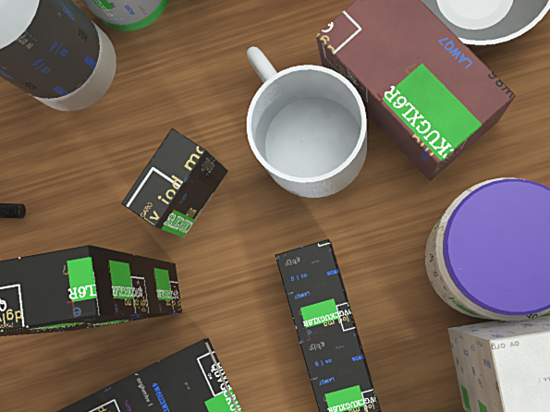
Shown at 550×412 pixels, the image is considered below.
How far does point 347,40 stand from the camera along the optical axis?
0.54m

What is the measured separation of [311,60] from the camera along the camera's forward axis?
620 mm

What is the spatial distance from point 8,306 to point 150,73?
0.27m

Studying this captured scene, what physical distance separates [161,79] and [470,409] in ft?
1.11

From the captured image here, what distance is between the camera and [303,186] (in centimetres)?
54.9

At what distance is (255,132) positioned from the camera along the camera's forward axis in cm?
56.1

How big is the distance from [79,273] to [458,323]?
0.29m

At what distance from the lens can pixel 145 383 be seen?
58.4cm

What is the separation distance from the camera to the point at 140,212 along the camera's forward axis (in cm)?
53.3

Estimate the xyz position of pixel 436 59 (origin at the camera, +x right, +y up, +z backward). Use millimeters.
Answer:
(107, 97, -531)

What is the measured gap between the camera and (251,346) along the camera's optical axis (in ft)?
1.96

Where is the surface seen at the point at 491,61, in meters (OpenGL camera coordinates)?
(0.162, 0.109, -0.603)

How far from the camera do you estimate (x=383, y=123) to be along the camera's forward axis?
0.58 m

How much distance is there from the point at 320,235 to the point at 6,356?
0.26 meters

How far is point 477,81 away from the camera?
20.69 inches

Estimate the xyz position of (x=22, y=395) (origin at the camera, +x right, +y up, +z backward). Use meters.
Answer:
(-0.196, -0.148, -0.615)

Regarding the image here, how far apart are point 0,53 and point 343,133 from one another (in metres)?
0.25
